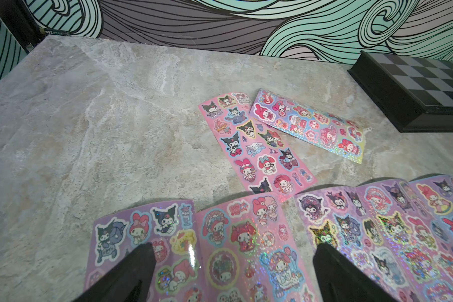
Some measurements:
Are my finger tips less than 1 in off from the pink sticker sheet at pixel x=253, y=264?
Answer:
No.
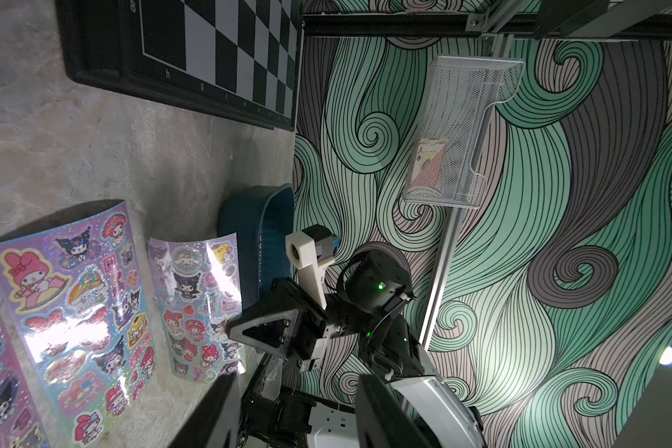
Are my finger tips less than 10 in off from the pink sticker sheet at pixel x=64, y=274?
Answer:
Yes.
